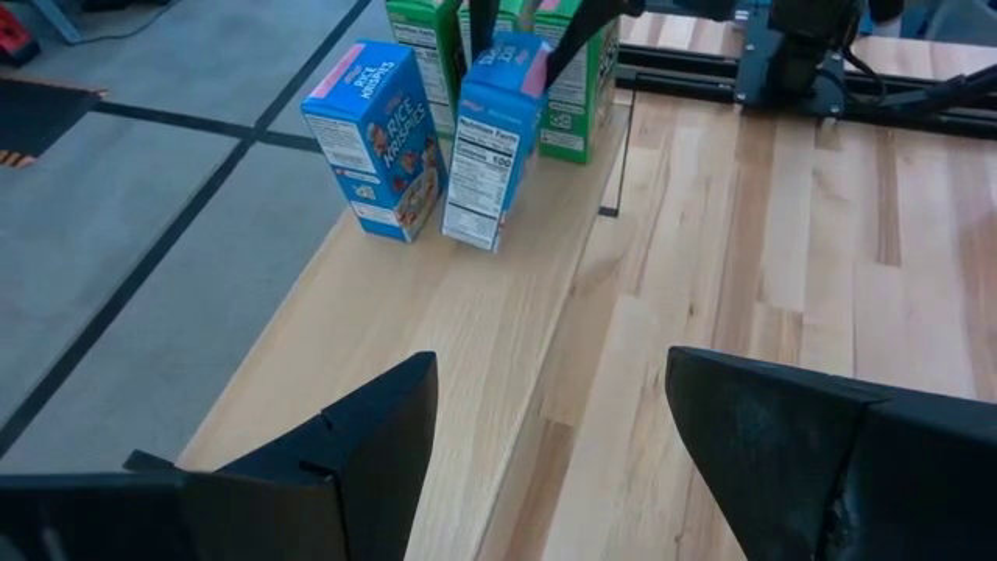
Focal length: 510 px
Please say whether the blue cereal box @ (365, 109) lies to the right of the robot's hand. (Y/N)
N
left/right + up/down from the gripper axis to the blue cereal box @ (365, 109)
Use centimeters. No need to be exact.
Go 9 centimeters to the left and 5 centimeters up.
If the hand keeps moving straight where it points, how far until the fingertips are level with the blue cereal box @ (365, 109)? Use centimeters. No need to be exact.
It's 21 centimeters.
